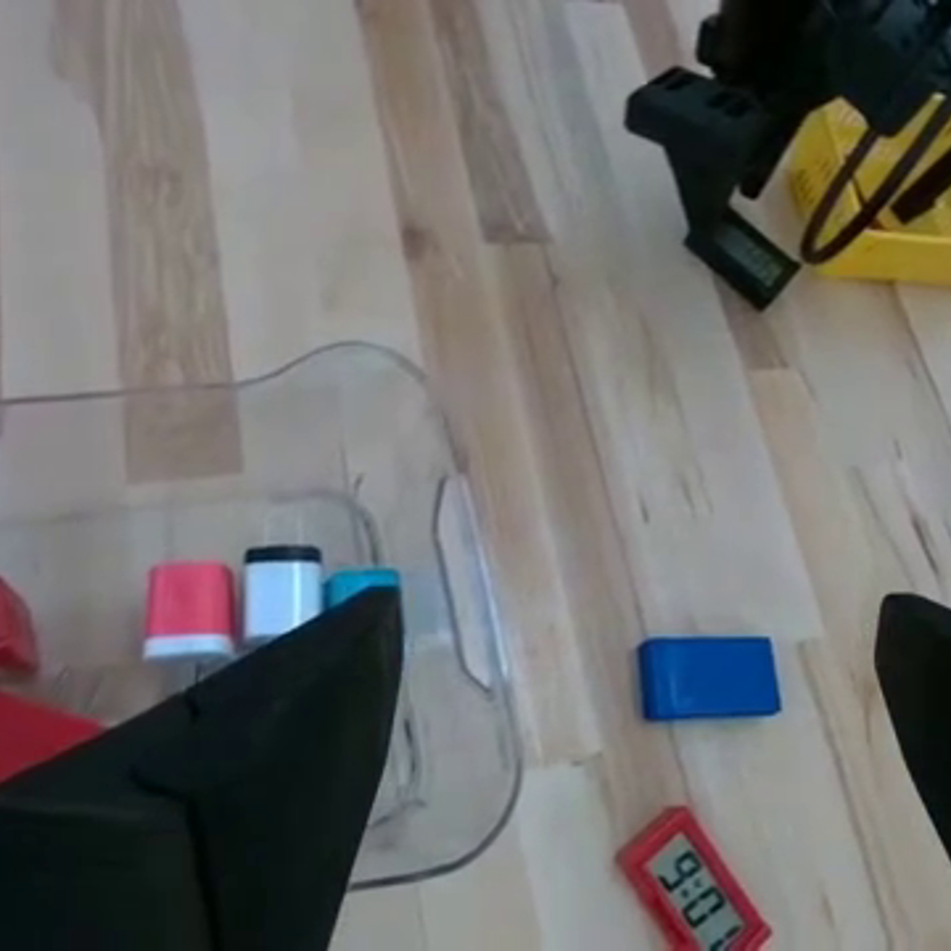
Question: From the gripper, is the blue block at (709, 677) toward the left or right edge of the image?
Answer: right

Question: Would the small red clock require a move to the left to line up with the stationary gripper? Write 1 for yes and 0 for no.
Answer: 1

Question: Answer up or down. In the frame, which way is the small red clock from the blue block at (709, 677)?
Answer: down

